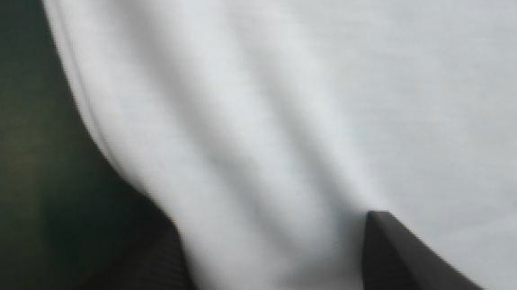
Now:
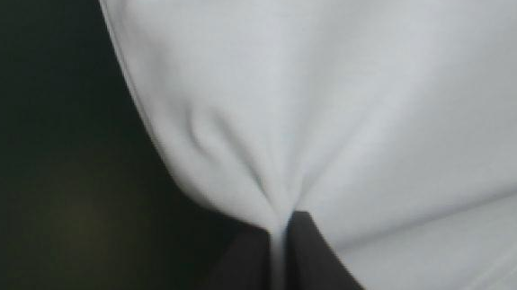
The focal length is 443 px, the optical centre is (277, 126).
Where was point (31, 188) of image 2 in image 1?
out of view
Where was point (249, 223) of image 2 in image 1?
on the gripper
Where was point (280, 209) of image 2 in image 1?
moved
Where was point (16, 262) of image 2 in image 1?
out of view
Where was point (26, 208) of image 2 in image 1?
out of view
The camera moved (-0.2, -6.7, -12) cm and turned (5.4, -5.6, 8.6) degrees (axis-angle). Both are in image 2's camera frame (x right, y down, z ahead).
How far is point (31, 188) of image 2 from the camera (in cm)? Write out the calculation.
In image 1: out of view, so can't triangulate
Depth ≈ 23.0 cm
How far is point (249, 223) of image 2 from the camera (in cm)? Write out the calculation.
In image 1: it moves with the camera, so can't triangulate
Depth ≈ 10.8 cm
